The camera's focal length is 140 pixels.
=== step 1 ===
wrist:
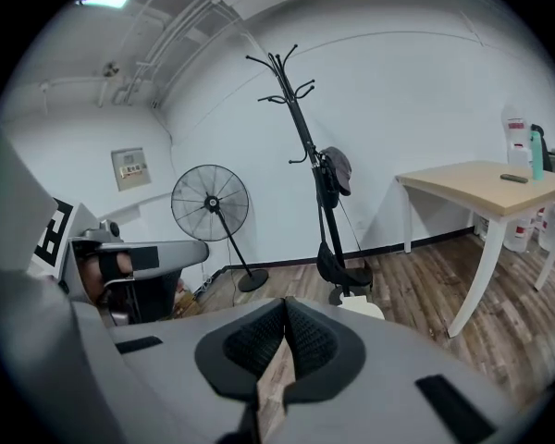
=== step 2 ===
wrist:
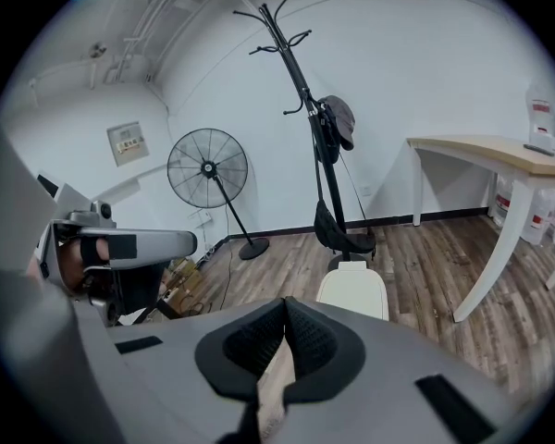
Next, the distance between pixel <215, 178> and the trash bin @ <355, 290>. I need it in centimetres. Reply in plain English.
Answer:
Roughly 149.5cm in a straight line.
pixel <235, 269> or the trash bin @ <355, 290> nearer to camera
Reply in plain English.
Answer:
The trash bin @ <355, 290> is nearer the lens.
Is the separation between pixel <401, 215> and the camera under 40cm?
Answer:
No.
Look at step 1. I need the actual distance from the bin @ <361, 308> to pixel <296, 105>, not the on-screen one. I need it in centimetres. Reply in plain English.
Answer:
Roughly 103.5cm.
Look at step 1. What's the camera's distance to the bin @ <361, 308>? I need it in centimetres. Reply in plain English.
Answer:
About 46.5cm.
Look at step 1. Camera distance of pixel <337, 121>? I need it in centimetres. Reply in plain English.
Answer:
Around 103.6cm.
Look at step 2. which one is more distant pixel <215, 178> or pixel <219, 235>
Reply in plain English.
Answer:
Pixel <219, 235> is farther.
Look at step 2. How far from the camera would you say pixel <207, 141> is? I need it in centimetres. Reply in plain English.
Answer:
About 120.7cm from the camera.
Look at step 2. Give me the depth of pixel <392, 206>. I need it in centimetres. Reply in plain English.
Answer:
Its depth is about 106.4cm.
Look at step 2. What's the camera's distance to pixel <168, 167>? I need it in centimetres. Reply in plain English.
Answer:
Approximately 113.3cm.
